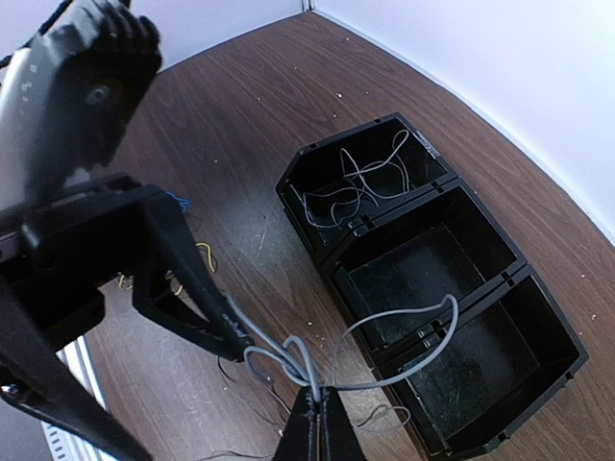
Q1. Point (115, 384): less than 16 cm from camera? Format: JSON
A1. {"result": false}

